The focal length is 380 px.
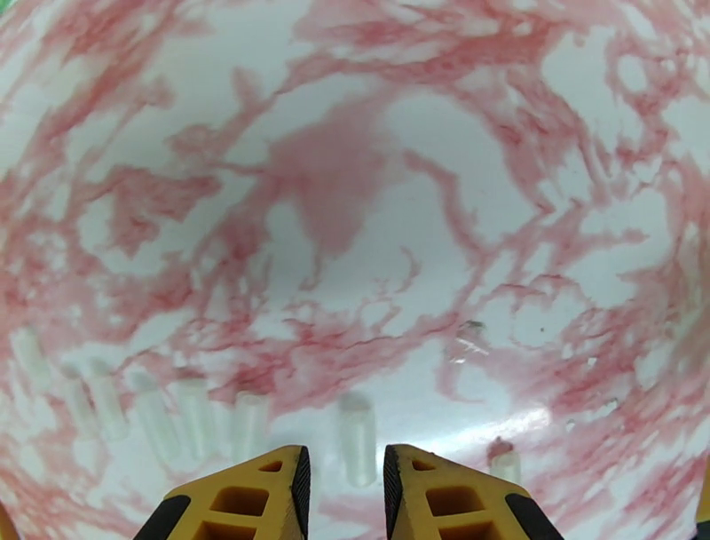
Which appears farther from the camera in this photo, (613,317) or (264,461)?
(613,317)

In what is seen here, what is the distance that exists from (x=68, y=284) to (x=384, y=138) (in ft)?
0.597

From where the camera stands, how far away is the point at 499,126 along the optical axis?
0.151 m

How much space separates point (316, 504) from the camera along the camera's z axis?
17.0cm

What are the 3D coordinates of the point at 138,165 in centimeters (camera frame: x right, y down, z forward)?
(-10.1, -5.3, 15.7)

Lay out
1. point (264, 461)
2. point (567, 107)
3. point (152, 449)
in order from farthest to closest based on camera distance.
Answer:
1. point (152, 449)
2. point (567, 107)
3. point (264, 461)

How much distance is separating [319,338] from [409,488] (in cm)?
9.9

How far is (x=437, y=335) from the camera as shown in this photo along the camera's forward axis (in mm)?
160

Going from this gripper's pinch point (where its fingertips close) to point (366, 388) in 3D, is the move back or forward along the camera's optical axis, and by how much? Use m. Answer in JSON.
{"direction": "forward", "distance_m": 0.073}

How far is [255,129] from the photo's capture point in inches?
6.07

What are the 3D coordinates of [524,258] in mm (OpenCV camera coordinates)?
(80, -8, 156)

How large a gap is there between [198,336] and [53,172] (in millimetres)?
134

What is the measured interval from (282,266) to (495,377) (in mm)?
109

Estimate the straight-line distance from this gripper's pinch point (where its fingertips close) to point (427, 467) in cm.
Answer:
2.2

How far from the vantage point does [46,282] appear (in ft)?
0.541

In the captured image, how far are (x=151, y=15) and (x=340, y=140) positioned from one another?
0.140m

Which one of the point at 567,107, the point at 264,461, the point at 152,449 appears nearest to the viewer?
the point at 264,461

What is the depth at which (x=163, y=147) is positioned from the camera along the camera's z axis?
15.6cm

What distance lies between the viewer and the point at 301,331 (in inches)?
6.36

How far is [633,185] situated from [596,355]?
9.3cm

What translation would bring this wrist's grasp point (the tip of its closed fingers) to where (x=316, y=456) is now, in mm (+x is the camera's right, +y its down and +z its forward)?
(-17, 40, 77)

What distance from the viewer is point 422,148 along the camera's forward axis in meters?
0.153

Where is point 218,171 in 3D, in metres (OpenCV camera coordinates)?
(-0.057, -0.046, 0.157)

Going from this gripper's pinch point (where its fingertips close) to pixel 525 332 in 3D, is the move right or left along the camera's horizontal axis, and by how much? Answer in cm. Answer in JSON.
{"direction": "right", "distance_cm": 8.1}

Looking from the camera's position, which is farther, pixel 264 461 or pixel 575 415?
pixel 575 415

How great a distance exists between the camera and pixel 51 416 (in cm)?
17.3
